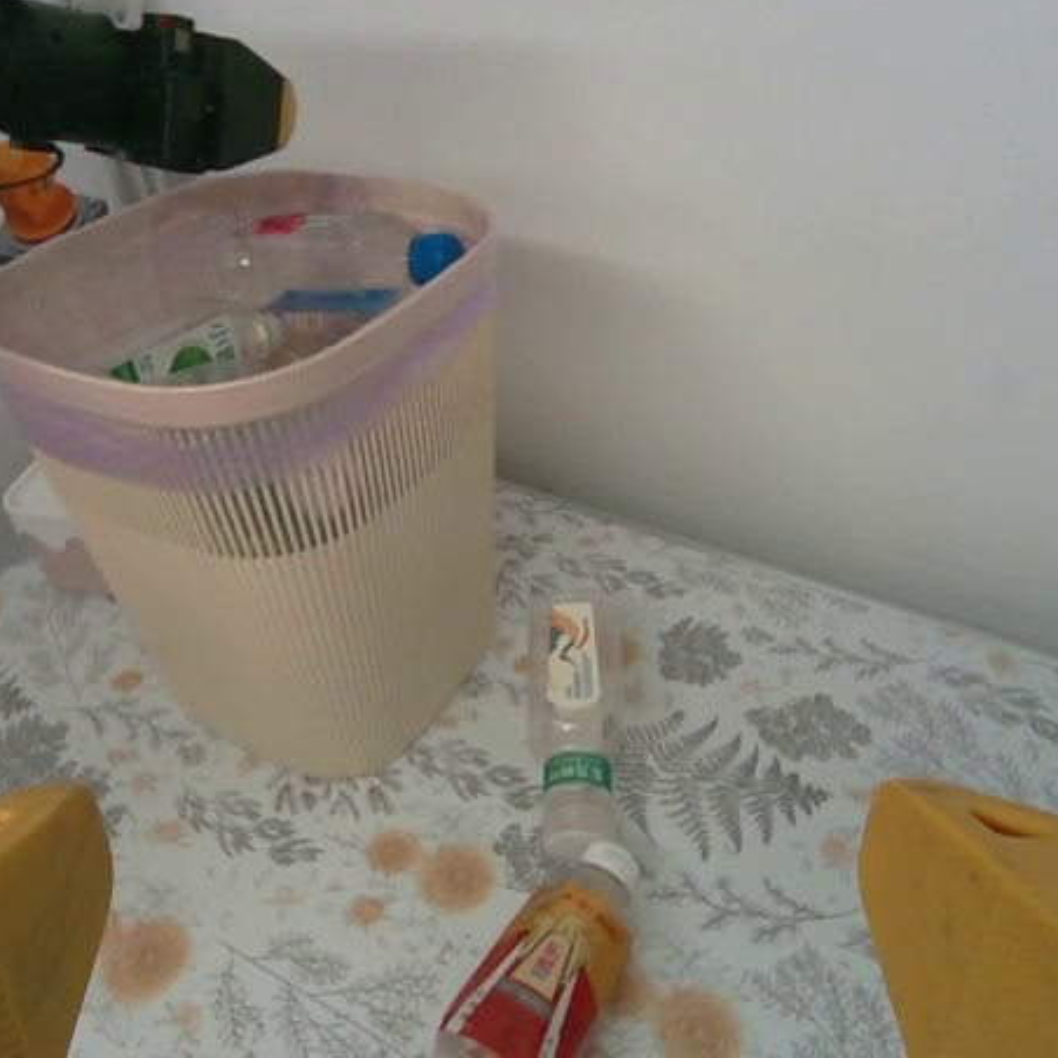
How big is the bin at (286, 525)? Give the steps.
Actual size ≈ 36.6 cm
Edges: (175, 190), (460, 679)
Apparent size = √((460 − 175)² + (679 − 190)²) = 566 px
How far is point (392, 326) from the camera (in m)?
0.42
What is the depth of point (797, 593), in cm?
67.6
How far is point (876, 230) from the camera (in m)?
0.58
